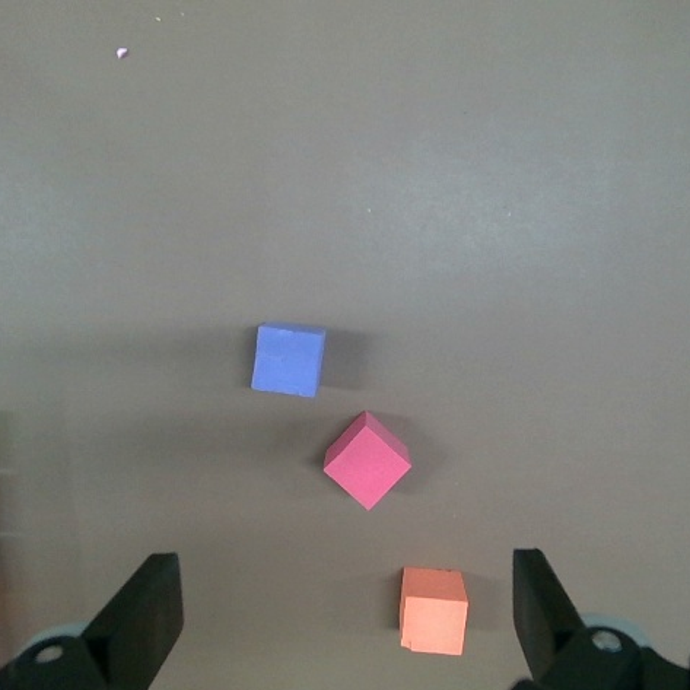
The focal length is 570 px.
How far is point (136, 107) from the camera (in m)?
0.53
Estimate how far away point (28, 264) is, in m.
0.55
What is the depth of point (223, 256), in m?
0.55
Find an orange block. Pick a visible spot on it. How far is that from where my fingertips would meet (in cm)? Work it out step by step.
Where the fingertips would meet: pixel (348, 558), depth ≈ 16.4 cm
Orange block: pixel (432, 616), depth ≈ 55.3 cm
Ahead = object depth − fingertip depth = 55.3 − 16.4 = 38.9 cm
Right of the fingertips ≈ 5.7 cm
Down from the fingertips ≈ 20.0 cm
Total distance = √(ahead² + right² + down²) = √(38.9² + 5.7² + 20.0²) = 44.1 cm
